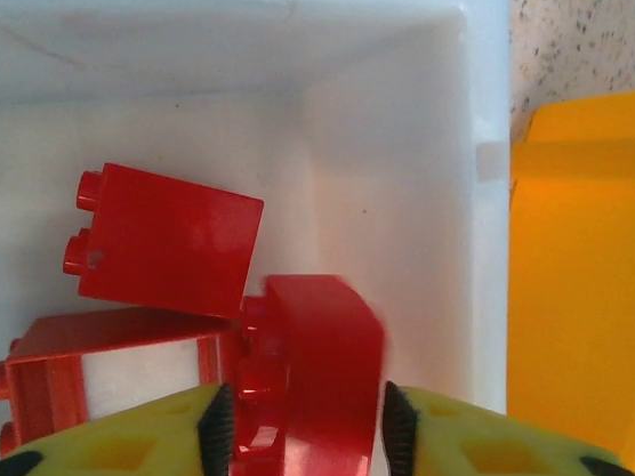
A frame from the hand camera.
Query: Tell me the distance from the camera to the red block located at (166, 241). I need it in mm. Just the number.
Result: 106
Query: Tell me the distance from the camera to the held red brick located at (321, 336). I need it in mm. Just the number.
Result: 90
Query: Tell me the distance from the camera to the spot at (535, 40). I need it in mm. Just the number.
Result: 178
Query: Tell me the distance from the camera to the spot at (538, 371). I need it in mm. Just the number.
Result: 157
Query: Tell me the distance from the camera to the spot at (560, 369). I need it in mm. Just the number.
Result: 148
Query: Tell me the distance from the camera to the spot at (589, 111). I need it in mm. Just the number.
Result: 153
